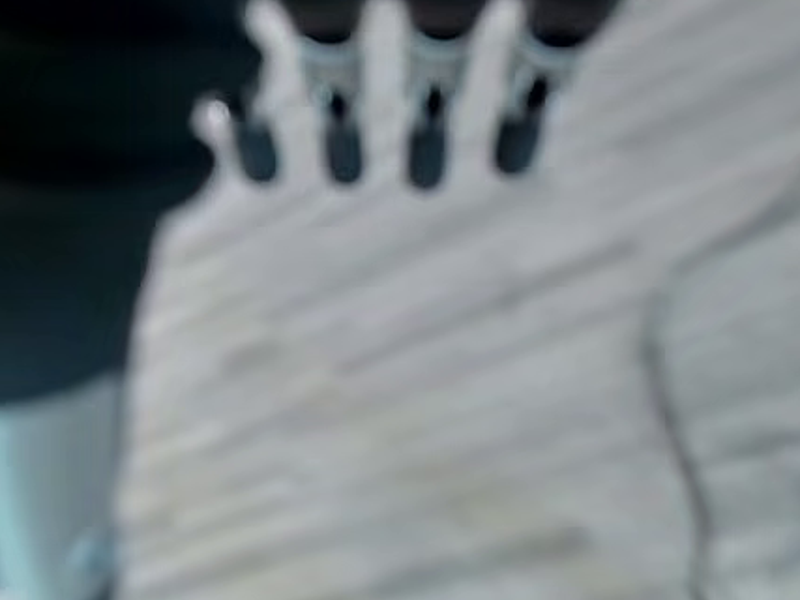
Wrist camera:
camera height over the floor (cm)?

68.8 cm

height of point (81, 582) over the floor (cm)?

59.1 cm

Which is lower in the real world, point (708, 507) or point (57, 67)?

point (708, 507)

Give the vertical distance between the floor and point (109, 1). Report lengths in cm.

65.4 cm

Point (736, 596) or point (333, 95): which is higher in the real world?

point (333, 95)

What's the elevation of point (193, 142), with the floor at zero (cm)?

63.3 cm

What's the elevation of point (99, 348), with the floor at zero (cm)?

62.2 cm

